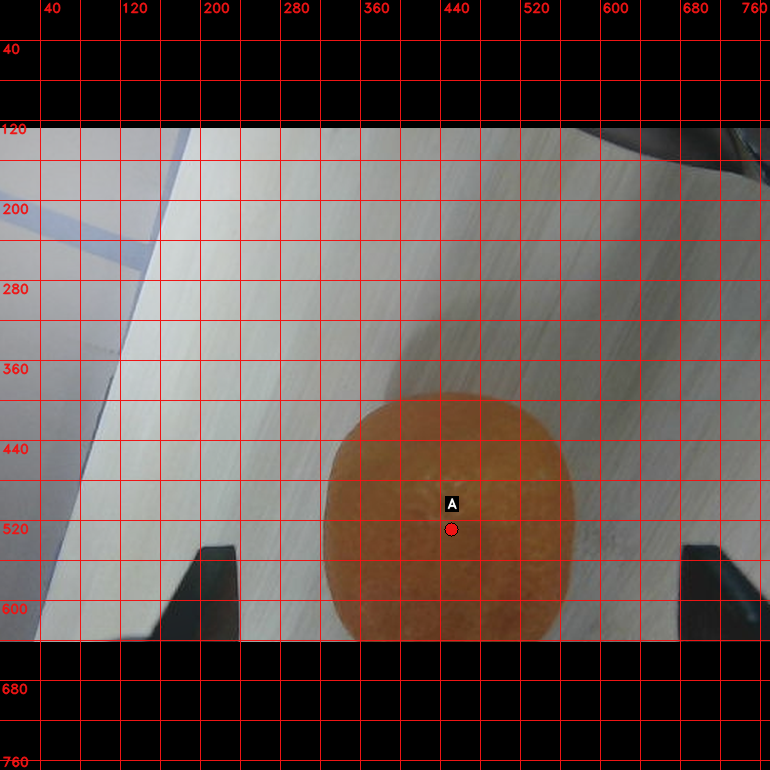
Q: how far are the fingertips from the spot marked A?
Around 1.8cm
